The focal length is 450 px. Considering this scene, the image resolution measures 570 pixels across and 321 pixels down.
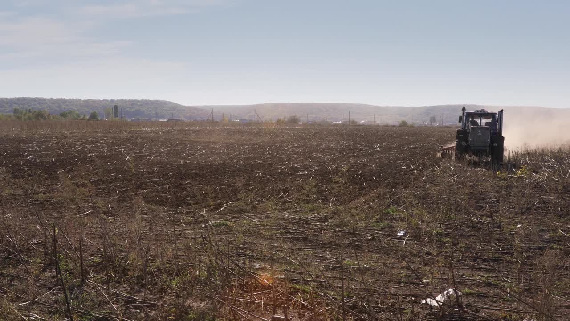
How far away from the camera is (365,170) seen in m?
17.5

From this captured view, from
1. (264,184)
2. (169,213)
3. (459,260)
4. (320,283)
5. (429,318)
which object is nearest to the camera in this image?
(429,318)

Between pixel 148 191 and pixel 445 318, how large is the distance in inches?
404

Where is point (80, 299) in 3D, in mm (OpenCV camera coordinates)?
(-2700, 1830, 5895)

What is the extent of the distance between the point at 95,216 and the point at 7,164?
1099 centimetres

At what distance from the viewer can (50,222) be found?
364 inches

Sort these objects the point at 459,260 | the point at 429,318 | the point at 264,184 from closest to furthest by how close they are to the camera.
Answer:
the point at 429,318, the point at 459,260, the point at 264,184

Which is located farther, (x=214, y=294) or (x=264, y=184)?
(x=264, y=184)

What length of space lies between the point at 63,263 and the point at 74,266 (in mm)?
455

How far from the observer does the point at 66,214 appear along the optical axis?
10.0 m

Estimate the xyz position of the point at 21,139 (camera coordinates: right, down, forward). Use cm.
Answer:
(-1811, -145, 3072)

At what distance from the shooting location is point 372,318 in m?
4.82

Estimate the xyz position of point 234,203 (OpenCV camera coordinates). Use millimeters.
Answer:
(-1360, 1158, 11914)

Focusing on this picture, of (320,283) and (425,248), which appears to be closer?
(320,283)

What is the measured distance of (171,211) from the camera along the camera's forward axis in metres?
11.1

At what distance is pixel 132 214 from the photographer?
33.4 feet

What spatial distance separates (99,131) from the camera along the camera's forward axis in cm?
4353

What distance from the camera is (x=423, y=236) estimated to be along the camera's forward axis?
28.5 ft

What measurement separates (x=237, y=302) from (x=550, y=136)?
1682 inches

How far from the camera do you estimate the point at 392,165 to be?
762 inches

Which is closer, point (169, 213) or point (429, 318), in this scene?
point (429, 318)

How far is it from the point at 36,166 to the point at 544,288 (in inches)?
729

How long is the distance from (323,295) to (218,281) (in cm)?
164
